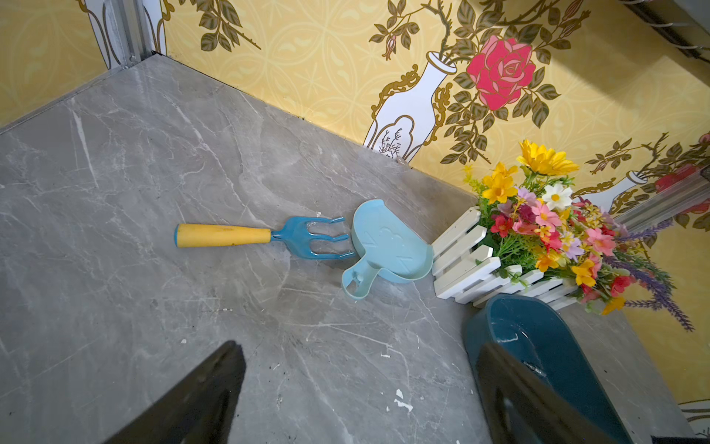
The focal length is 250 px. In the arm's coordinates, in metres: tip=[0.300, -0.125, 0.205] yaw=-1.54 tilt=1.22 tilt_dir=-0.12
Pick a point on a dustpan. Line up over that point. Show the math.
Dustpan: pixel (395, 255)
Where the gripper would land: (276, 411)
Error right in the image ≈ 0.148 m
Error up in the image ≈ 0.198 m
Image right, in the arm's axes = (cos(yaw), sin(yaw)) = (cos(-1.54), sin(-1.54)) = (0.031, -1.000)
Image up, in the arm's axes = (-sin(yaw), cos(yaw)) = (1.000, 0.031)
Move = error right * image right + error up * image up = 0.148 * (0.031, -1.000) + 0.198 * (1.000, 0.031) = (0.203, -0.142) m
New position = tip + move = (0.300, -0.125) + (0.203, -0.142) = (0.503, -0.267) m
Distance to move = sqrt(0.203^2 + (-0.142)^2) = 0.248 m
Lined up to begin with (within 0.02 m)? 0.248 >= 0.02, so no
